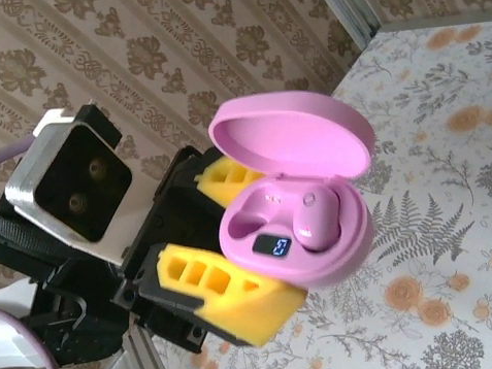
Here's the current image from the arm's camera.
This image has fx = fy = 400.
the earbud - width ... 0.014 meters.
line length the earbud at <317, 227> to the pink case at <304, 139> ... 0.033 meters.
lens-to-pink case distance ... 0.140 meters.
